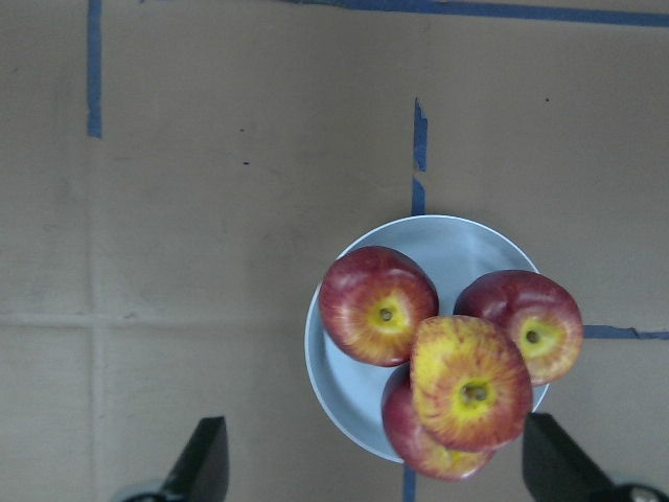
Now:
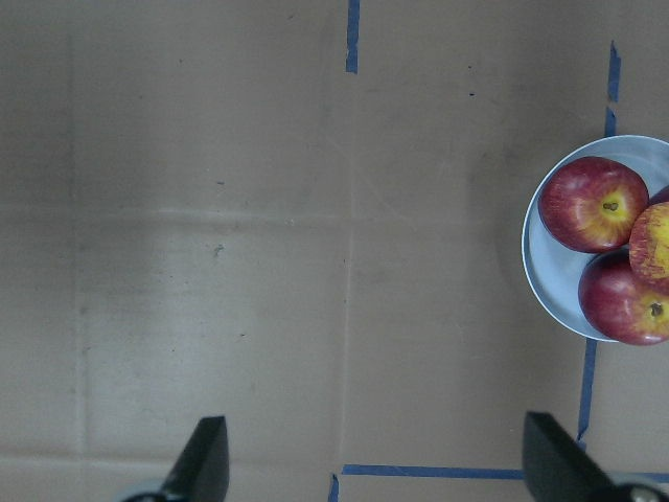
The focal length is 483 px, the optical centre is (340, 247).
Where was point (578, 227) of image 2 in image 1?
[345, 341]
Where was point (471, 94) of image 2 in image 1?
[246, 163]
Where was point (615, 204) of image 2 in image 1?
[388, 313]
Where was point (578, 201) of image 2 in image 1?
[341, 310]
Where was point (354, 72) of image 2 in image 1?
[98, 137]
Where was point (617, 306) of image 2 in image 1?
[405, 438]
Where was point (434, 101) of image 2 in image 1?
[199, 172]
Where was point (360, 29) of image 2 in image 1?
[103, 85]
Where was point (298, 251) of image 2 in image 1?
[36, 357]
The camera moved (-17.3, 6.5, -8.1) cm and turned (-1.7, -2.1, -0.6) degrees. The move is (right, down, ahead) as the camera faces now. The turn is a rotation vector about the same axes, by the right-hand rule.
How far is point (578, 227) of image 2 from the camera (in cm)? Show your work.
In image 1: (345, 341)
Lens distortion: small
Corrected for the turn = (345, 341) rotated by (1.7, 2.1, 0.6) degrees = (362, 326)
Disparity in x = 362 - 578 = -216 px
Pixels from centre = 362 - 340 = 22 px
Depth = (focal length * move right - pixels from centre * move ahead) / disparity = (483 * (-17.3) - 22 * (-8.1)) / (-216) = (-8355.9 - (-178.2)) / (-216) = -8177.7 / (-216) = 37.9 cm
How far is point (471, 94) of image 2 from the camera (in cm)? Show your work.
In image 1: (246, 163)
Lens distortion: small
Corrected for the turn = (246, 163) rotated by (1.7, 2.1, 0.6) degrees = (265, 148)
Disparity in x = 265 - 471 = -206 px
Pixels from centre = 265 - 340 = -75 px
Depth = (focal length * move right - pixels from centre * move ahead) / disparity = (483 * (-17.3) - (-75) * (-8.1)) / (-206) = (-8355.9 - 607.5) / (-206) = -8963.4 / (-206) = 43.5 cm
